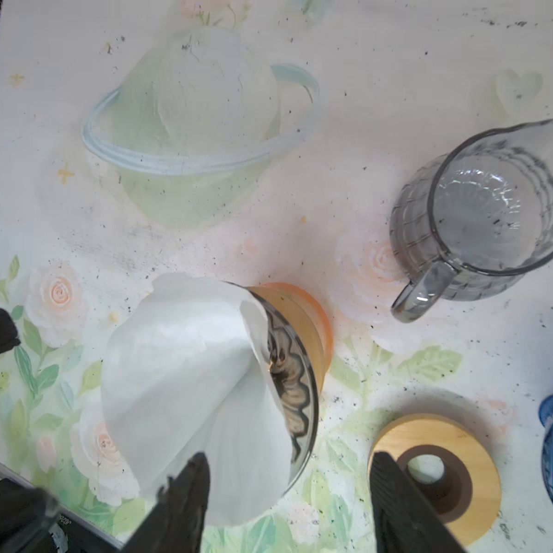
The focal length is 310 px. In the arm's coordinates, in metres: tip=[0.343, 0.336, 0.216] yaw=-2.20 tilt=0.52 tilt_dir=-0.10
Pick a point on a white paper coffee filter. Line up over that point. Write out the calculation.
White paper coffee filter: pixel (165, 342)
Where the gripper would land: (316, 409)
Gap right in the image ≈ -0.076 m
Gap up in the image ≈ 0.026 m
Image right, in the arm's axes = (cos(yaw), sin(yaw)) = (cos(-2.20), sin(-2.20)) = (-0.589, -0.808)
Image up, in the arm's axes = (-sin(yaw), cos(yaw)) = (0.808, -0.589)
Move = gap right * image right + gap up * image up = -0.076 * (-0.589, -0.808) + 0.026 * (0.808, -0.589) = (0.066, 0.046) m
New position = tip + move = (0.343, 0.336) + (0.066, 0.046) = (0.409, 0.382) m
Distance to move = sqrt(0.066^2 + 0.046^2) = 0.080 m
Lined up already (within 0.02 m)? 0.080 >= 0.02, so no
